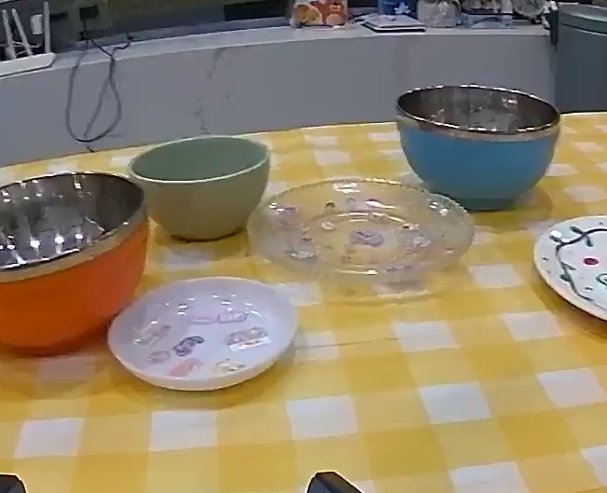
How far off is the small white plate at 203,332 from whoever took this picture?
approx. 14.4 inches
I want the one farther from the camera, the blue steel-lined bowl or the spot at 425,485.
the blue steel-lined bowl
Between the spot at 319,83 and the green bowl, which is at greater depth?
the spot at 319,83
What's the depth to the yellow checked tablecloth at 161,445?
approx. 11.4 inches
